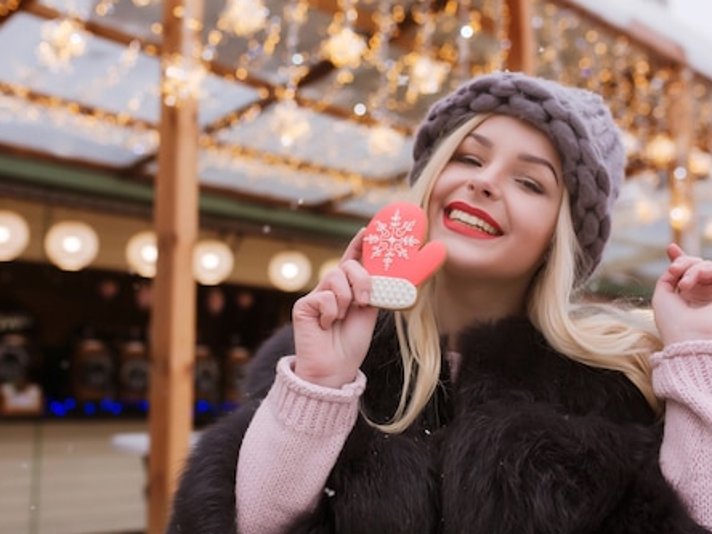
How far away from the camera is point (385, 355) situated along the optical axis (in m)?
1.35

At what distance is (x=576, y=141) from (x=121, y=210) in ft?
20.9

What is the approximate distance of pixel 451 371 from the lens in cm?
134

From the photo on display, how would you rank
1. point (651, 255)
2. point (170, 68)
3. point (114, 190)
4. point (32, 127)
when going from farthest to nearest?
point (651, 255), point (114, 190), point (32, 127), point (170, 68)

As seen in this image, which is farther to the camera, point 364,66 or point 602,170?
point 364,66

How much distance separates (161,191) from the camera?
3.08 meters

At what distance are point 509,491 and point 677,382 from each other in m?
0.27

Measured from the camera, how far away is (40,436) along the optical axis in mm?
6848

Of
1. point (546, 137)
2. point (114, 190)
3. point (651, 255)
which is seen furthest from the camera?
point (651, 255)

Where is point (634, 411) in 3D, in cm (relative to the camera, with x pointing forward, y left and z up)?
(121, -43, -22)

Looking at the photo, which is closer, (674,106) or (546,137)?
(546,137)

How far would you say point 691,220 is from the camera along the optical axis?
4.94 metres

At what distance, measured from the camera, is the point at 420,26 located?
4.70 meters

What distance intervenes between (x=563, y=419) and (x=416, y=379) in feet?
0.86

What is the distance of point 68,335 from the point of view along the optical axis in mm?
7057

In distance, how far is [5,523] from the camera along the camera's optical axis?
21.6 ft

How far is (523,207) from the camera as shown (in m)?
1.27

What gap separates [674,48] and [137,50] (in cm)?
333

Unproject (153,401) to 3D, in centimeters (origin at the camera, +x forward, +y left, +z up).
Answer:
(299, 77, -51)

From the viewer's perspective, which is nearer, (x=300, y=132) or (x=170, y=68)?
(x=170, y=68)

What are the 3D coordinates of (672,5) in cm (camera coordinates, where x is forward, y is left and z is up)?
(886, -364, 300)

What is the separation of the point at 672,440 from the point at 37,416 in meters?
6.54

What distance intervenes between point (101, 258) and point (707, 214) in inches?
251
